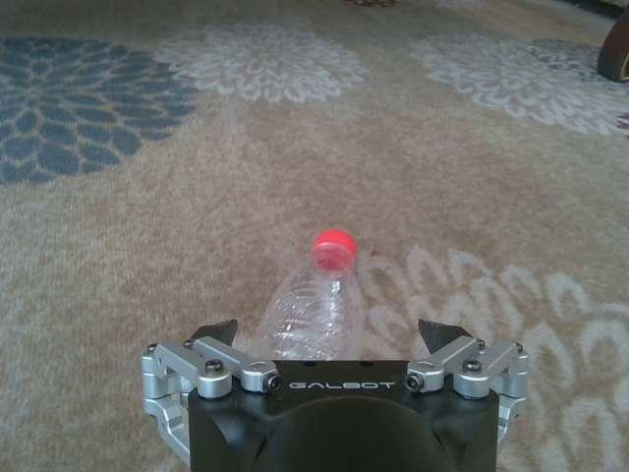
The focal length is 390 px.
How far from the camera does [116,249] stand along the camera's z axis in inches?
12.08

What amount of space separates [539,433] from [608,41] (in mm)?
861

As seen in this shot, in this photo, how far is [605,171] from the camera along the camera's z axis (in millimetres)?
503

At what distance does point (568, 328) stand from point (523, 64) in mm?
683

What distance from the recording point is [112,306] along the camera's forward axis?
0.270m

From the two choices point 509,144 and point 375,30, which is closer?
point 509,144

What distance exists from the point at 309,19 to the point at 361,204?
2.007 ft

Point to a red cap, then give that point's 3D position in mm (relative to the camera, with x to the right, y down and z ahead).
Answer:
(335, 246), at (18, 5, 277)

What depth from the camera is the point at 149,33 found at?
0.646m

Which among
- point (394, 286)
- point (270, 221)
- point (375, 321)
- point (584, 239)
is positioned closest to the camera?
point (375, 321)

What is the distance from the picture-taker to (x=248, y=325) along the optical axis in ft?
0.895

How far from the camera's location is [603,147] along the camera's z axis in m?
0.554

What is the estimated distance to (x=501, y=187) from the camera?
0.443 meters

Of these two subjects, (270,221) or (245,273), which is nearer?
(245,273)

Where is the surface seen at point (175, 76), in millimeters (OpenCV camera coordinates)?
(-192, -231, 544)

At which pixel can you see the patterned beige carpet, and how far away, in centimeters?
[296, 167], 41.9 centimeters

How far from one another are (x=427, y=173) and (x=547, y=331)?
0.212 m

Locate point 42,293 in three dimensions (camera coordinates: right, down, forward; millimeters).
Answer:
(-189, 39, 270)

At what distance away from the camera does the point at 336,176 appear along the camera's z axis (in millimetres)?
416
